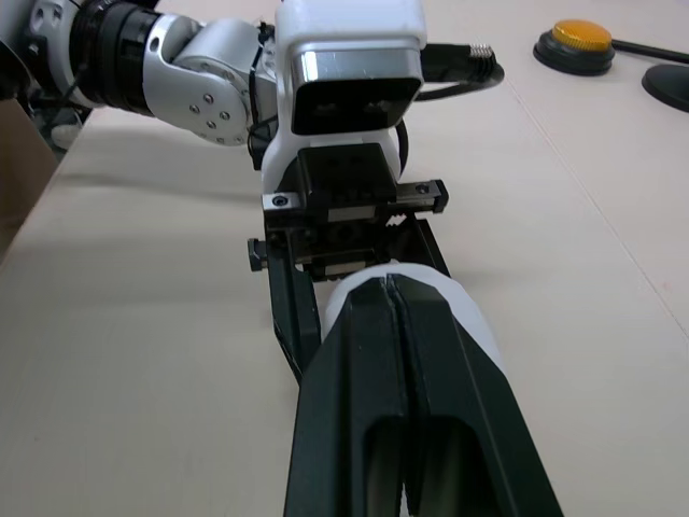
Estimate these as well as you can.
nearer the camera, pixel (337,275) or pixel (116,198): pixel (337,275)
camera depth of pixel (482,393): 62 millimeters
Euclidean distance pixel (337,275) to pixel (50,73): 204 millimeters
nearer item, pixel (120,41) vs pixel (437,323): pixel (437,323)
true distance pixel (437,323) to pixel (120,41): 239 millimeters
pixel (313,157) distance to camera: 164 millimeters
